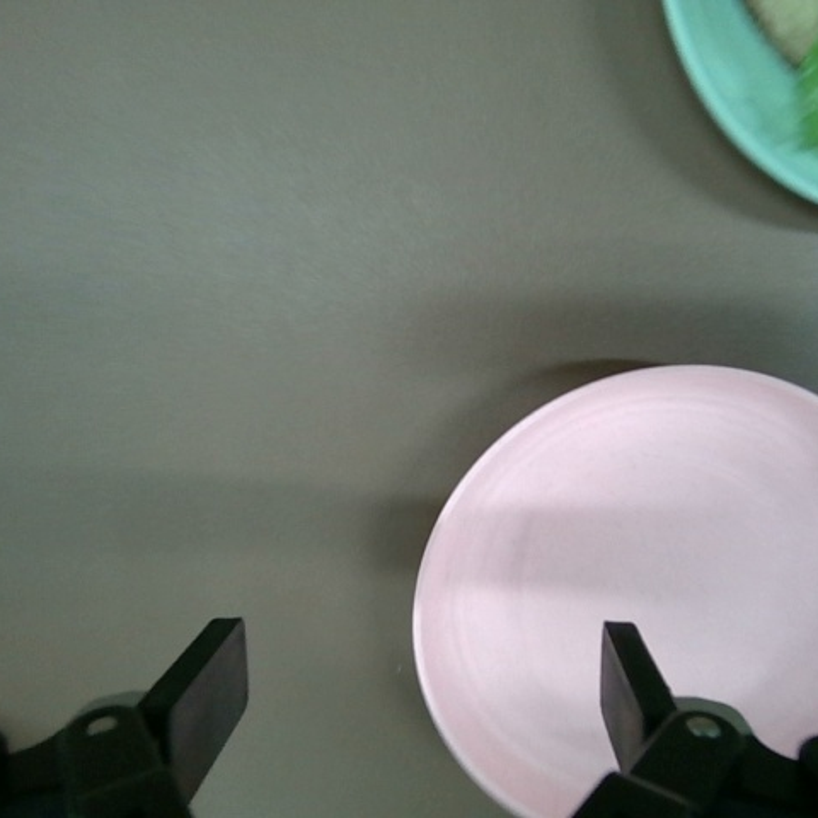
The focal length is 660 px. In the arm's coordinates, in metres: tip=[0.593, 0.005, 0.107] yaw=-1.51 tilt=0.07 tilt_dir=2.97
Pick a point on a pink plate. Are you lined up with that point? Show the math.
Pink plate: pixel (680, 563)
Spot straight below the gripper: (440, 542)
Gap right in the image: about 0.098 m
Gap up in the image: about -0.017 m
Image right, in the arm's axes = (cos(yaw), sin(yaw)) = (cos(-1.51), sin(-1.51)) = (0.061, -0.998)
Image up, in the arm's axes = (-sin(yaw), cos(yaw)) = (0.998, 0.061)
Move = gap right * image right + gap up * image up = 0.098 * (0.061, -0.998) + (-0.017) * (0.998, 0.061) = (-0.011, -0.099) m
Goal = tip + move = (0.593, 0.005) + (-0.011, -0.099) = (0.582, -0.094) m
Distance to move = sqrt((-0.011)^2 + (-0.099)^2) = 0.100 m
Lined up (within 0.02 m)? 0.100 >= 0.02, so no
